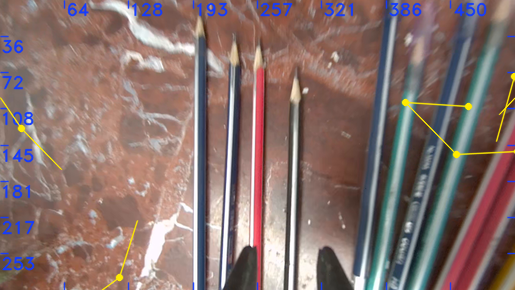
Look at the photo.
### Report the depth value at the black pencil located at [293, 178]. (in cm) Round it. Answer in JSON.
{"value_cm": 15}

